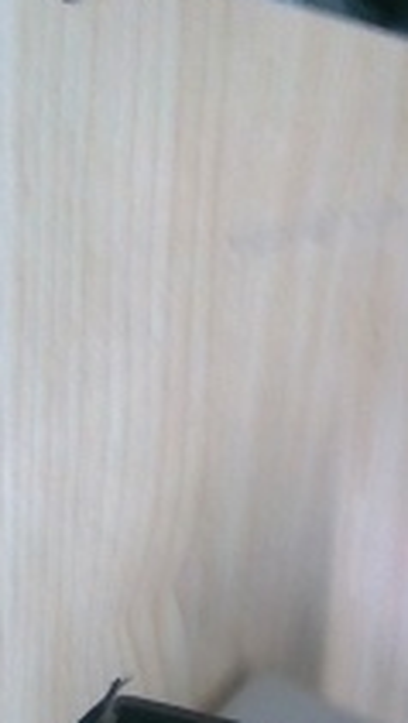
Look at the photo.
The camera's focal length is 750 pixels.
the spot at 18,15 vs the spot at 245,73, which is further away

Between the spot at 245,73 and the spot at 18,15, the one that lies farther from the camera is the spot at 245,73.

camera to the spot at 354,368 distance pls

Looking through the camera, the spot at 354,368 is about 36.1 cm away.

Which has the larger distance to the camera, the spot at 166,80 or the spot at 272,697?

Of the spot at 166,80 and the spot at 272,697, the more remote from the camera is the spot at 272,697.

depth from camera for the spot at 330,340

From where the picture was taken, the spot at 330,340 is about 33.1 cm away.

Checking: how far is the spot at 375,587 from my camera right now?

The scene depth at the spot at 375,587 is 46.8 cm.

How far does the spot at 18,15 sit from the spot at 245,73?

The real-world distance between the spot at 245,73 and the spot at 18,15 is approximately 9.0 cm.

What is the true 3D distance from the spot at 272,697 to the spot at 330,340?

The distance from the spot at 272,697 to the spot at 330,340 is 14.9 cm.

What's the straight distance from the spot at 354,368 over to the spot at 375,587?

Measured point to point, the spot at 354,368 and the spot at 375,587 are 17.5 cm apart.

